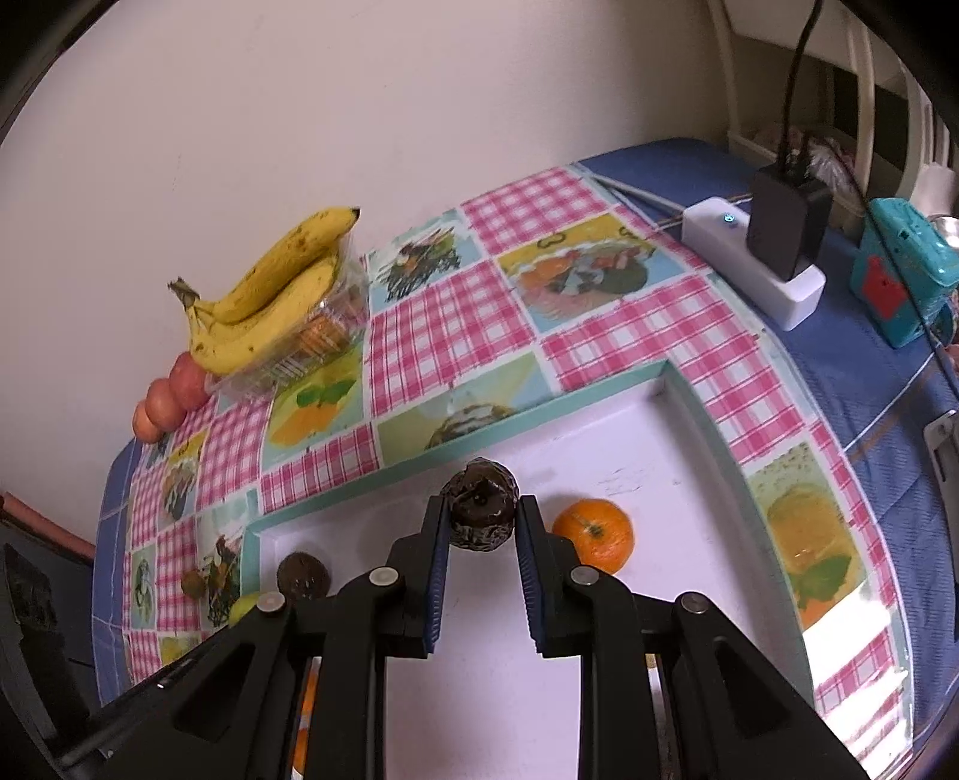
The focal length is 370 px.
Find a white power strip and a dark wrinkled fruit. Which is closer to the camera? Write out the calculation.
White power strip: at (755, 264), depth ≈ 16.4 cm
Dark wrinkled fruit: at (479, 498), depth ≈ 11.7 cm
Compare the depths: 11.7 < 16.4
Closer to the camera: dark wrinkled fruit
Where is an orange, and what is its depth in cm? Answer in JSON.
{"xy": [593, 534], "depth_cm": 13.2}
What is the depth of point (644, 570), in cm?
14.0
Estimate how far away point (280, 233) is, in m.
0.328
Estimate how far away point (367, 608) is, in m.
0.063
